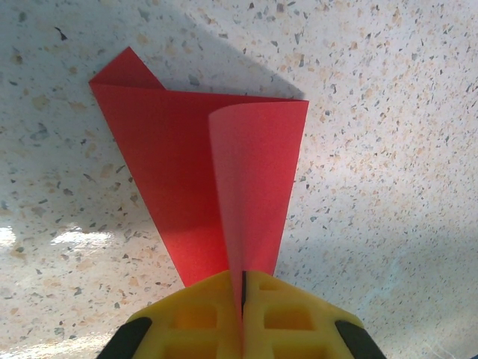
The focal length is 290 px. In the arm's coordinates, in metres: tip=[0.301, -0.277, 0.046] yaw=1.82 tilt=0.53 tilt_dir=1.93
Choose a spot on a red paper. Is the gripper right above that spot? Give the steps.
Red paper: pixel (211, 158)
Spot straight below the gripper: (204, 236)
Gap right in the image ≈ 0.005 m
Gap up in the image ≈ 0.033 m
Image right, in the arm's axes = (cos(yaw), sin(yaw)) = (cos(1.82), sin(1.82)) = (-0.247, 0.969)
Image up, in the arm's axes = (-sin(yaw), cos(yaw)) = (-0.969, -0.247)
Move = gap right * image right + gap up * image up = 0.005 * (-0.247, 0.969) + 0.033 * (-0.969, -0.247) = (-0.033, -0.003) m
Goal = tip + move = (0.301, -0.277) + (-0.033, -0.003) = (0.268, -0.280) m
Distance to move = sqrt((-0.033)^2 + (-0.003)^2) = 0.033 m
Lined up (within 0.02 m)? 0.033 >= 0.02, so no
